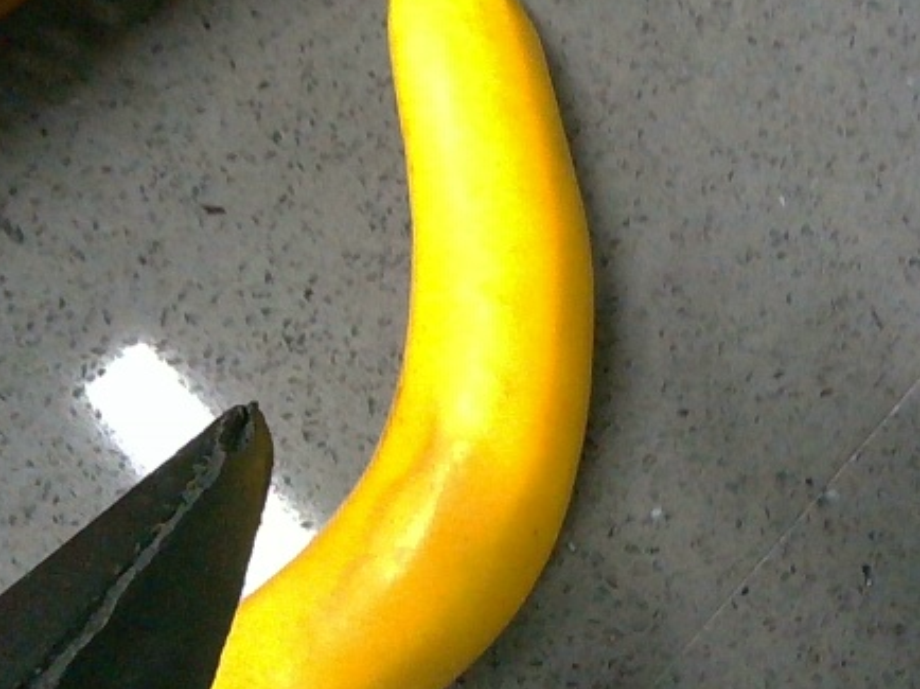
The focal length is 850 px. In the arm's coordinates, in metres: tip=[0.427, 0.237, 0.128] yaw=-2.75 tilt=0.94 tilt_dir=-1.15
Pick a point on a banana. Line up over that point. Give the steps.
Banana: pixel (486, 352)
Spot straight below the gripper: (568, 491)
Offset right in the picture ≈ -0.015 m
Offset up in the picture ≈ 0.024 m
Picture right, in the arm's axes = (cos(yaw), sin(yaw)) = (cos(-2.75), sin(-2.75)) = (-0.924, -0.382)
Picture up, in the arm's axes = (-sin(yaw), cos(yaw)) = (0.382, -0.924)
Move = offset right × picture right + offset up × picture up = -0.015 × (-0.924, -0.382) + 0.024 × (0.382, -0.924) = (0.023, -0.016) m
Goal = tip + move = (0.427, 0.237) + (0.023, -0.016) = (0.450, 0.221) m
Length of the move = √(0.023² + (-0.016)²) = 0.028 m
Lined up already (within 0.02 m)? 0.028 ≥ 0.02, so no
